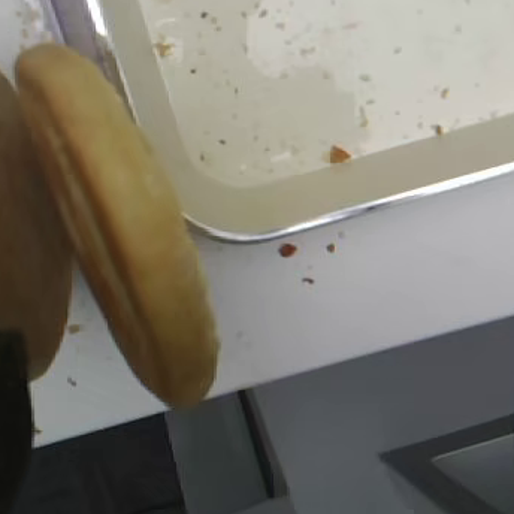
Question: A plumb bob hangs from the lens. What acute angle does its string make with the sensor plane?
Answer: ~70°

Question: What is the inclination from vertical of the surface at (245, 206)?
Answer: ~18°

